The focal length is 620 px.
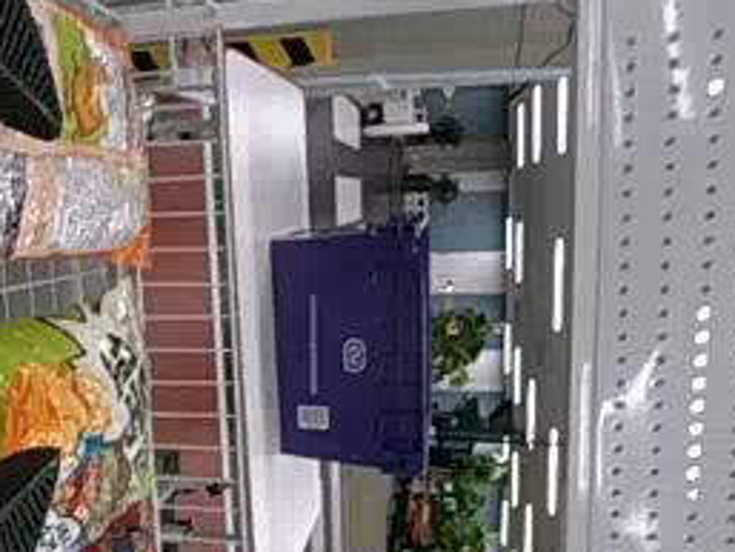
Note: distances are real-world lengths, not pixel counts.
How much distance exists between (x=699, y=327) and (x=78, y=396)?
39.4cm

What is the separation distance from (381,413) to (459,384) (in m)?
8.044

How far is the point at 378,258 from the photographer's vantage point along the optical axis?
1.288 meters

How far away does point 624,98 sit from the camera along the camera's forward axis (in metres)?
0.416

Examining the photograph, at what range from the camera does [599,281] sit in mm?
429

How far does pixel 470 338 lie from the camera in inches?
356.60

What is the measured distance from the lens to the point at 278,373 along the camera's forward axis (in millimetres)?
1378

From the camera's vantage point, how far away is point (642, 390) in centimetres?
43.3

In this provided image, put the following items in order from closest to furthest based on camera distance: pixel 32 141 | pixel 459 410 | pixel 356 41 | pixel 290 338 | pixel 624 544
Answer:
pixel 32 141 → pixel 624 544 → pixel 290 338 → pixel 356 41 → pixel 459 410

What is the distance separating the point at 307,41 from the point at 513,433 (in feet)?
24.358

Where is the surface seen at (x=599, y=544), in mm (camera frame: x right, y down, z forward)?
(161, 189, 445)

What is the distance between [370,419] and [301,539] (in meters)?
0.463

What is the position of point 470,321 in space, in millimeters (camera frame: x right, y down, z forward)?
(1450, 664, 9084)

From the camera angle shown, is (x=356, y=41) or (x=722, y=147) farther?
(x=356, y=41)

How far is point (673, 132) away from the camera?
1.363ft

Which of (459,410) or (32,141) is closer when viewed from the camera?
(32,141)

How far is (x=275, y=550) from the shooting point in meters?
1.378

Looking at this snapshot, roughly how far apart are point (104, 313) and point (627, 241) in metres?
0.358

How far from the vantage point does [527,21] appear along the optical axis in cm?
174.5

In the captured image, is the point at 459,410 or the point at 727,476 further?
the point at 459,410

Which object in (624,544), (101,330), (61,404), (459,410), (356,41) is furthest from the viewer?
(459,410)

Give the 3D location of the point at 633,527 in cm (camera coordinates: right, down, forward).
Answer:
(18.3, 17.5, 44.3)

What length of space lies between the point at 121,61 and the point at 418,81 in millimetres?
1333
